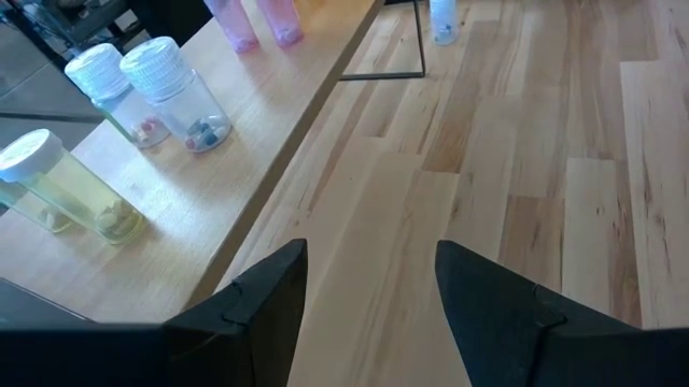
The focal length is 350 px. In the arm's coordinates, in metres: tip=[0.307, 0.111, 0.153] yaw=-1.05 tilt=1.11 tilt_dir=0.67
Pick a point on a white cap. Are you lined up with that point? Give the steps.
White cap: at (32, 155)
Spot straight below the gripper: below the image
Gap right in the image ~ -0.136 m
Gap up in the image ~ 0.050 m
Image right, in the arm's axes = (cos(yaw), sin(yaw)) = (cos(-1.05), sin(-1.05)) = (0.498, -0.867)
Image up, in the arm's axes = (-sin(yaw), cos(yaw)) = (0.867, 0.498)
Move = gap right * image right + gap up * image up = -0.136 * (0.498, -0.867) + 0.050 * (0.867, 0.498) = (-0.024, 0.143) m
New position = tip + move = (0.307, 0.111) + (-0.024, 0.143) = (0.283, 0.254) m
Length of the move = sqrt((-0.024)**2 + 0.143**2) = 0.145 m
Lined up (within 0.02 m)? 0.145 >= 0.02, so no
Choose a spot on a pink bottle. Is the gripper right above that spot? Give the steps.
Pink bottle: at (235, 33)
Spot straight below the gripper: below the image
Gap right in the image ~ -0.106 m
Gap up in the image ~ 0.234 m
Image right, in the arm's axes = (cos(yaw), sin(yaw)) = (cos(-1.05), sin(-1.05)) = (0.498, -0.867)
Image up, in the arm's axes = (-sin(yaw), cos(yaw)) = (0.867, 0.498)
Move = gap right * image right + gap up * image up = -0.106 * (0.498, -0.867) + 0.234 * (0.867, 0.498) = (0.150, 0.208) m
New position = tip + move = (0.307, 0.111) + (0.150, 0.208) = (0.457, 0.319) m
Length of the move = sqrt(0.150**2 + 0.208**2) = 0.256 m
Lined up (within 0.02 m)? 0.256 >= 0.02, so no
